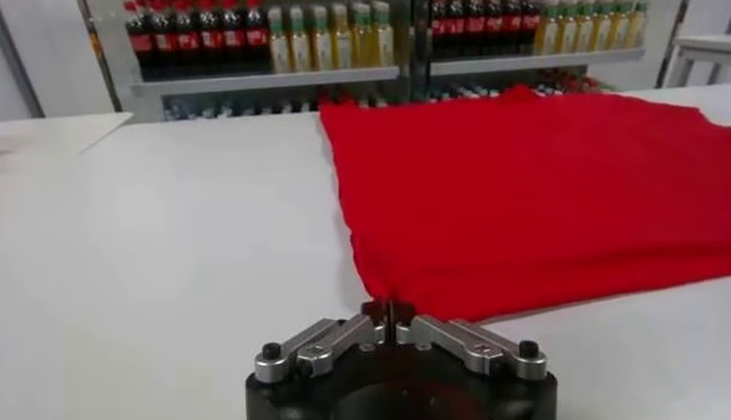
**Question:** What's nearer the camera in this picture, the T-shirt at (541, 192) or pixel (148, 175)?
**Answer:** the T-shirt at (541, 192)

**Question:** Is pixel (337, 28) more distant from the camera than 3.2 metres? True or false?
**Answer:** false

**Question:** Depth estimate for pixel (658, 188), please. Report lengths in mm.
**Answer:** 362 millimetres

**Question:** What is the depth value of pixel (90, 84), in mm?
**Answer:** 1800 millimetres

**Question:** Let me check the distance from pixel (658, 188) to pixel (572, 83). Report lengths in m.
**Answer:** 1.434 metres

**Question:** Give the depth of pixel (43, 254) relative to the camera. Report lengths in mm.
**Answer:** 295 millimetres

